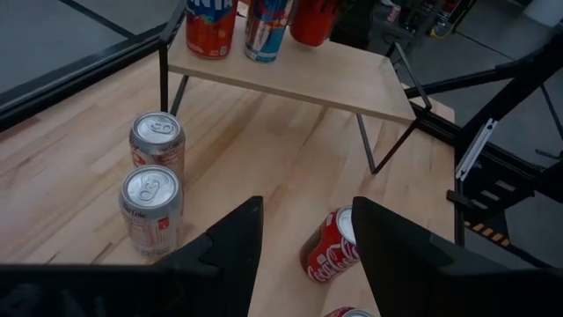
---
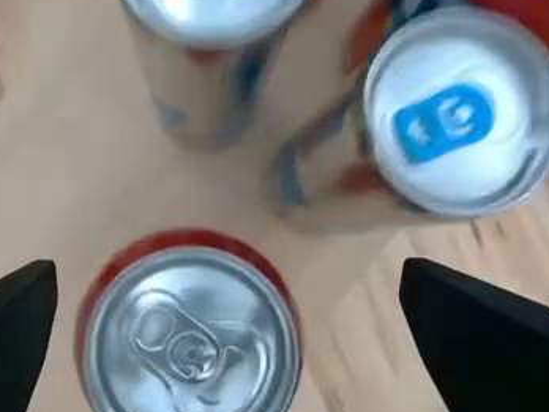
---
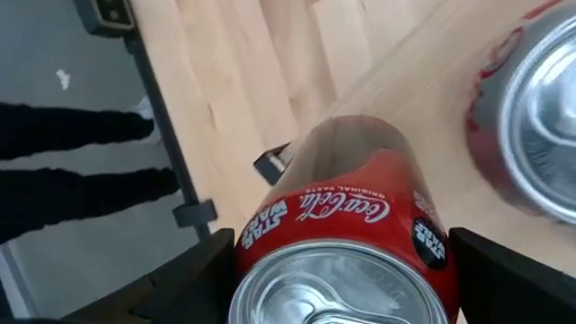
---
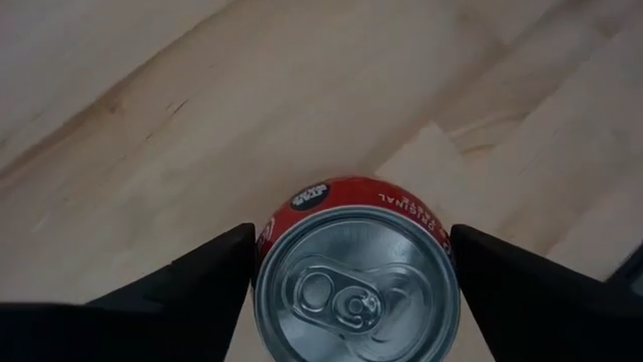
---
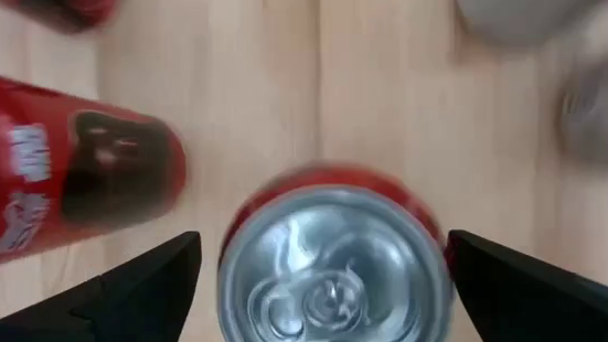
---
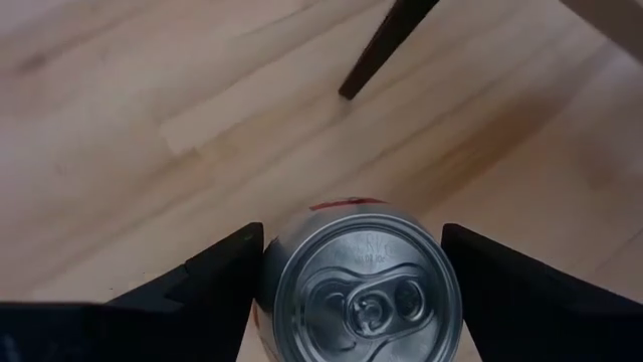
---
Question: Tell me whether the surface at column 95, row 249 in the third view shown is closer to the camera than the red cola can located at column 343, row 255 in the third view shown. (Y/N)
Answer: N.

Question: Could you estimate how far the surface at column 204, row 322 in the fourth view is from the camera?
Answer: 0.07 meters.

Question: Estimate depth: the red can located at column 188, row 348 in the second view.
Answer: 0.13 meters.

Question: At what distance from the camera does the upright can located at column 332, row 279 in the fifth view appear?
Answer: 0.09 meters.

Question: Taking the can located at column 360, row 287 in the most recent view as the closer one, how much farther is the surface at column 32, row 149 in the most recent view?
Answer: 0.09 meters.

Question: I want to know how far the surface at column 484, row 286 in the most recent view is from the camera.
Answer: 0.08 meters.

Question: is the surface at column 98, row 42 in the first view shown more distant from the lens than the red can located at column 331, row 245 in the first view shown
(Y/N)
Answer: Y.

